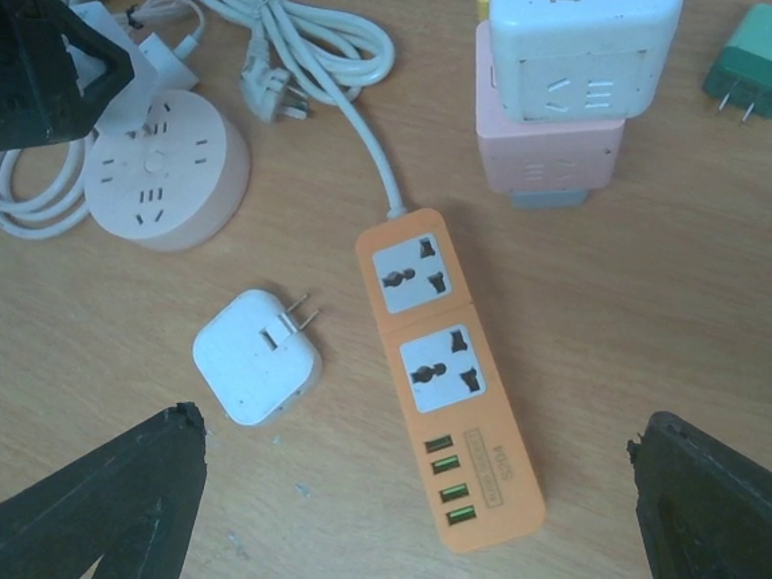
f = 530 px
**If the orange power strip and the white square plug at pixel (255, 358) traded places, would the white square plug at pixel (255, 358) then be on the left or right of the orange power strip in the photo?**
right

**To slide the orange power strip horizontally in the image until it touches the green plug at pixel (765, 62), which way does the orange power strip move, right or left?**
right

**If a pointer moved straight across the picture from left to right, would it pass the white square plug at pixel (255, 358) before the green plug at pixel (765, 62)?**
yes

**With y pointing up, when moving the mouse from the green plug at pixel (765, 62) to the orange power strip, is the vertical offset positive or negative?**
negative

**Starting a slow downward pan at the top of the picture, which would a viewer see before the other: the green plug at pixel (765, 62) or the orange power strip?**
the green plug

